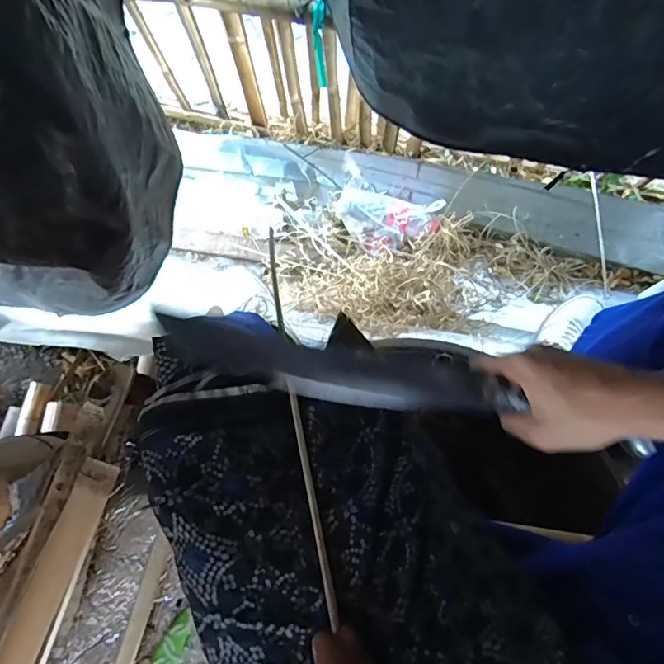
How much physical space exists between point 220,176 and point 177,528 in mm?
974

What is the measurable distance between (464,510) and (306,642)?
0.152 m

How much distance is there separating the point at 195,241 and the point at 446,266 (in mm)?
574

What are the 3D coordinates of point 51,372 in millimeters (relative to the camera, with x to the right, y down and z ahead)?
(-642, 93, 1087)

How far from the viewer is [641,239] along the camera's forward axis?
3.350 ft

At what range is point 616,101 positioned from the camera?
1.761 feet

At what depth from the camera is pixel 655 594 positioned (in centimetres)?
33.3

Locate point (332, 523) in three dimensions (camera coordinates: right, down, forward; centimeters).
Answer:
(0.1, 13.5, 33.4)

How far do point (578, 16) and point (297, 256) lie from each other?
71.9 centimetres

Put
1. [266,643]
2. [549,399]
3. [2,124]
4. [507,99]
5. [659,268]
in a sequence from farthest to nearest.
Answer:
1. [659,268]
2. [507,99]
3. [2,124]
4. [549,399]
5. [266,643]

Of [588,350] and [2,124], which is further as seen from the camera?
[588,350]

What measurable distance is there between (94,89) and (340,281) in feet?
2.020

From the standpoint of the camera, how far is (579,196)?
3.328 ft

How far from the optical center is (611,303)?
105.8 cm

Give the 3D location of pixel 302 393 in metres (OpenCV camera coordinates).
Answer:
(-0.024, 0.049, 0.381)

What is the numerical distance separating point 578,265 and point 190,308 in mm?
866

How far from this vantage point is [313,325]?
976 mm

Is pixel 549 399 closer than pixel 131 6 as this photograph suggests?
Yes

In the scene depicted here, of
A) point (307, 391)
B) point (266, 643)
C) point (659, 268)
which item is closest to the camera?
point (266, 643)

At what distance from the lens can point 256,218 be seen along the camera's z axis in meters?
1.120

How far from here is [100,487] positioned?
0.409 meters

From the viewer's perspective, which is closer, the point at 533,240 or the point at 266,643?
the point at 266,643

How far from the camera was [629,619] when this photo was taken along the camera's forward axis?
0.324 m
